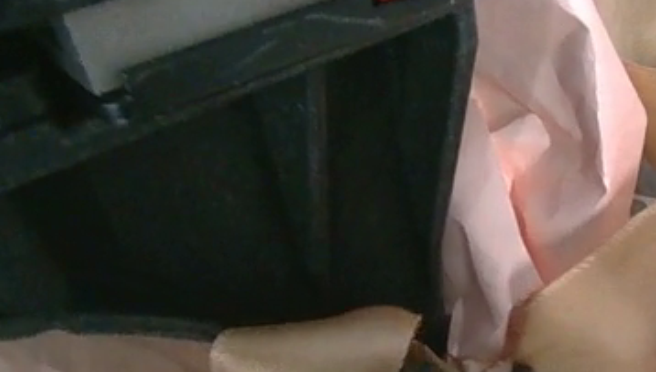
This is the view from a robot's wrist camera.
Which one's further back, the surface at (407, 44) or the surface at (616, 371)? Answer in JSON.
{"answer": "surface at (616, 371)"}
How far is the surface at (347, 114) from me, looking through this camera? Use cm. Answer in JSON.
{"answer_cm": 11.8}
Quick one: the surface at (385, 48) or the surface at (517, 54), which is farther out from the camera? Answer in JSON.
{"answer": "surface at (517, 54)"}
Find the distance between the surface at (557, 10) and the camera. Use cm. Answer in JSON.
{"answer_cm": 13.5}
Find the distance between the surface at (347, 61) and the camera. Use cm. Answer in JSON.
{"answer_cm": 11.3}
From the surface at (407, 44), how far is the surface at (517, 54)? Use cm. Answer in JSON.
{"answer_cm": 4.0}
